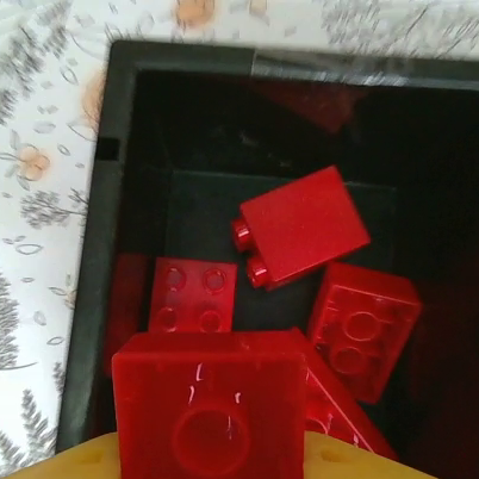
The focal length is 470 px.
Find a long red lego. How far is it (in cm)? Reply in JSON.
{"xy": [211, 404], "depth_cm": 7.5}
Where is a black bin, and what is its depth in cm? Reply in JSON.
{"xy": [430, 148], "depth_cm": 15.4}
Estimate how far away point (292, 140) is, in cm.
16.7
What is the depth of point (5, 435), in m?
0.199
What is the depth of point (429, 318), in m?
0.155
